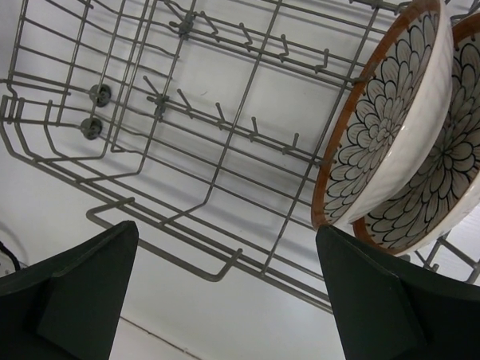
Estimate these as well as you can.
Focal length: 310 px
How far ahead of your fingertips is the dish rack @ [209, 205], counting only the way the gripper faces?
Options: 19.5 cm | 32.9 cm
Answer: 19.5 cm
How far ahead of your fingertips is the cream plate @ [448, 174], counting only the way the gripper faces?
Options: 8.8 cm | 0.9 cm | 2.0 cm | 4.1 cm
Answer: 8.8 cm
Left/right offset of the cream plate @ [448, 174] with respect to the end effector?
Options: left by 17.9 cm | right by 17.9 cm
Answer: right by 17.9 cm
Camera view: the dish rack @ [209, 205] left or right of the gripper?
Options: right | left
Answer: left
